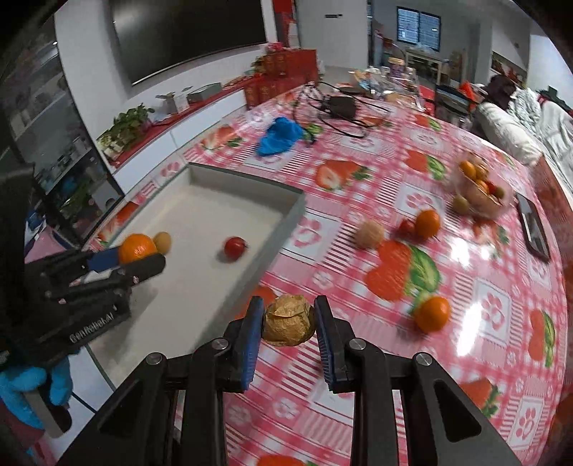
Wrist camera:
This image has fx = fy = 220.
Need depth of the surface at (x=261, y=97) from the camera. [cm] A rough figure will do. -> Somewhere near 183 cm.
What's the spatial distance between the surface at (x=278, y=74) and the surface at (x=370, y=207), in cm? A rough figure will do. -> Approximately 244 cm.
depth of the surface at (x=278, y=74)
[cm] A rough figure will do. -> Around 188 cm.
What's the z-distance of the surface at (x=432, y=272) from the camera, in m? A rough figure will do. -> Around 0.20 m.
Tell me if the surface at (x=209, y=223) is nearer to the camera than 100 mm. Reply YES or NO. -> NO
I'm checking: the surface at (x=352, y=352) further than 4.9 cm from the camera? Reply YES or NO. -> YES
